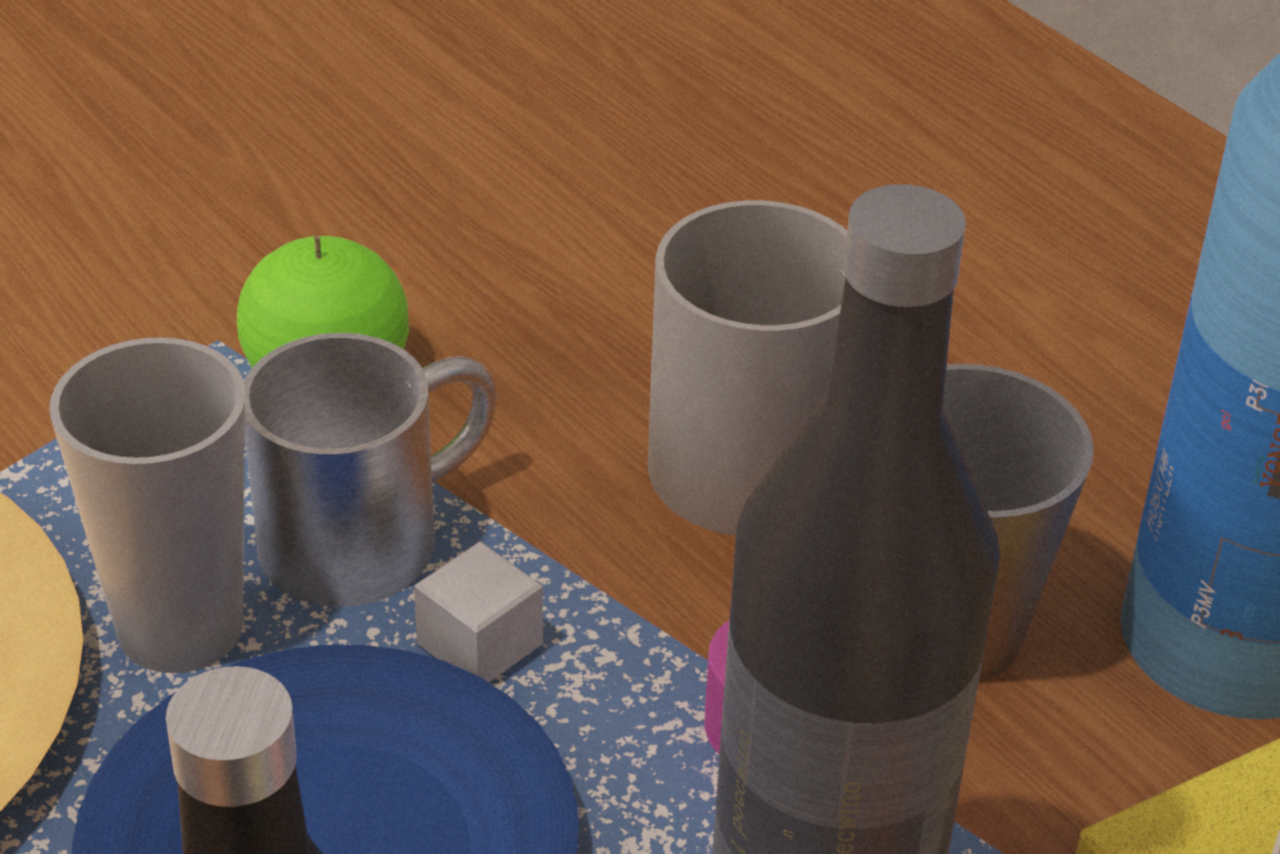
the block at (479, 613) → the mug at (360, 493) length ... 6 cm.
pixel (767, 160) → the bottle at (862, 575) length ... 52 cm.
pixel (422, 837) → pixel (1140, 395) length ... 38 cm.
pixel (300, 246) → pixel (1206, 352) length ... 38 cm.
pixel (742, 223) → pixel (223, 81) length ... 35 cm.
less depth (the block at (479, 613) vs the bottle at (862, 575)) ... The bottle.
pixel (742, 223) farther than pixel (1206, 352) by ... 14 cm.
